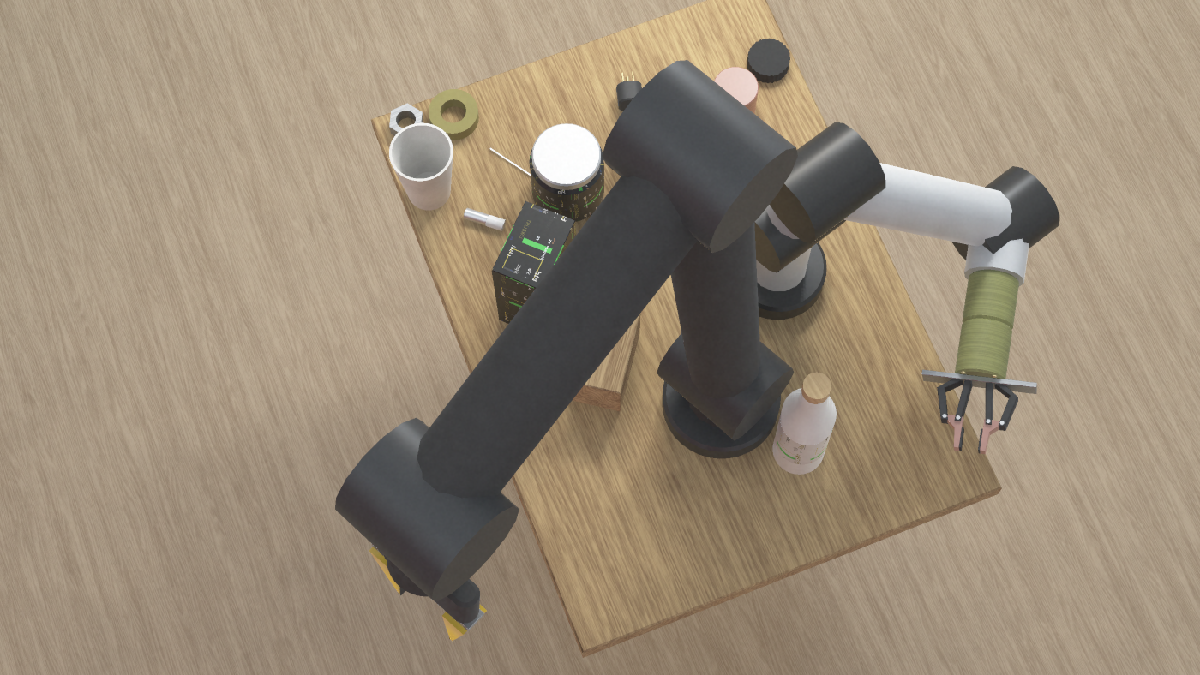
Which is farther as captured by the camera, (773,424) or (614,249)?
(773,424)

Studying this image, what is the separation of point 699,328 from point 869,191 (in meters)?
0.266

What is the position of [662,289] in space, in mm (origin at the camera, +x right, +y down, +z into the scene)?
(74, -57, 2417)

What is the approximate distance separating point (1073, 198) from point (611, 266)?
5.606 ft

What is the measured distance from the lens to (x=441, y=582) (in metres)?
1.646

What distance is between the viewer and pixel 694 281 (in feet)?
5.874

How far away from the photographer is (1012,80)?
10.460ft

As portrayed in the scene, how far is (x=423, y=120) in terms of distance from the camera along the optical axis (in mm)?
2491

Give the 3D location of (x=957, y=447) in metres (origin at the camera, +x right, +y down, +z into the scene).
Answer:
(0.394, 0.122, 2.227)

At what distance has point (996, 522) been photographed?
2940 millimetres

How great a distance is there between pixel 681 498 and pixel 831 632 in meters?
0.651

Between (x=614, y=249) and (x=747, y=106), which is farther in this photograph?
(x=747, y=106)

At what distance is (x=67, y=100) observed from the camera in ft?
10.456

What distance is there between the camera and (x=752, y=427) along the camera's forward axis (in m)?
2.291

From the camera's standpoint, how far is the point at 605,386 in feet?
7.558

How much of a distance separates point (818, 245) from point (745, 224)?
80.6 centimetres

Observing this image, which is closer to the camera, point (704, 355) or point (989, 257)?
point (704, 355)
